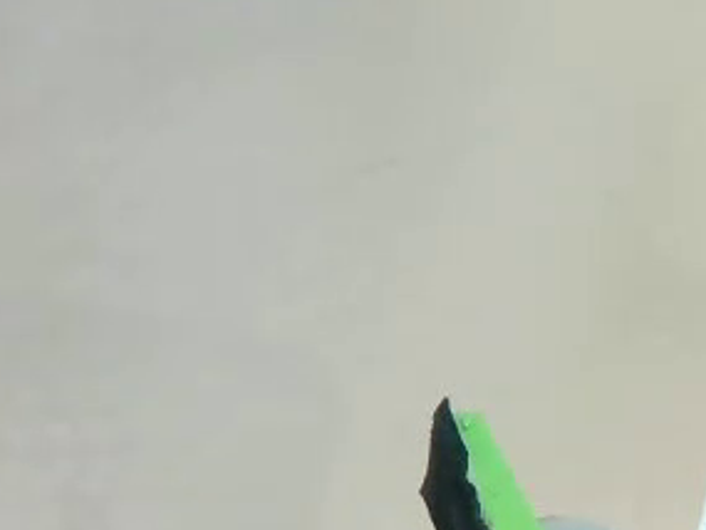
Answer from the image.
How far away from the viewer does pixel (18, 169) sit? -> 28.1cm.
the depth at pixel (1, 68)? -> 27.7cm.
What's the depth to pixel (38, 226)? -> 28.4cm.
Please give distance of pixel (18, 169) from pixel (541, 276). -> 18.1cm.
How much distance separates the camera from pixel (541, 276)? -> 30.9cm.
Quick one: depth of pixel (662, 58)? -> 30.8cm.
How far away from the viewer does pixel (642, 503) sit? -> 32.5cm.
